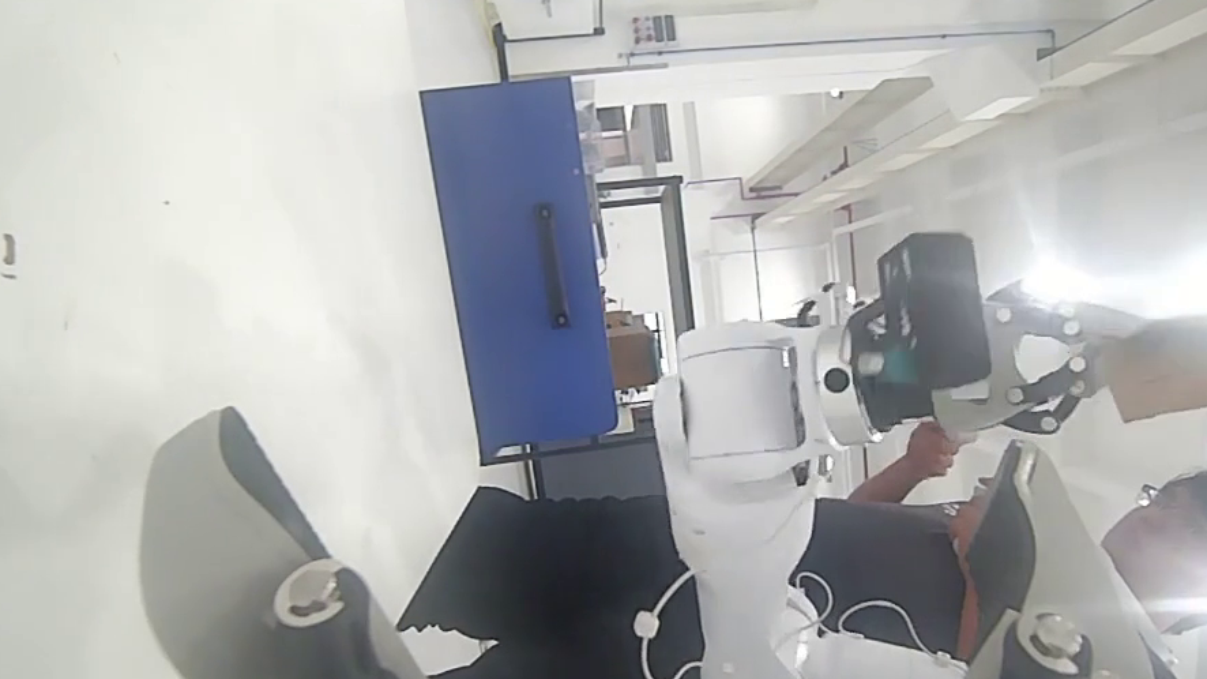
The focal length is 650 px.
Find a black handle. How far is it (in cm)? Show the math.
Location: (542, 209)
Endpoints: (542, 203), (561, 327)
Apparent size = √((561 - 542)² + (327 - 203)²) = 125 px
Actual size ≈ 13.5 cm
Depth = focal length · actual size / apparent size = 650 · 13.5 / 125 = 70.2 cm
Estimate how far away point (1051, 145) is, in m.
5.96
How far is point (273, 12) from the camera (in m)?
0.32
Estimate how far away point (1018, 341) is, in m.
0.35
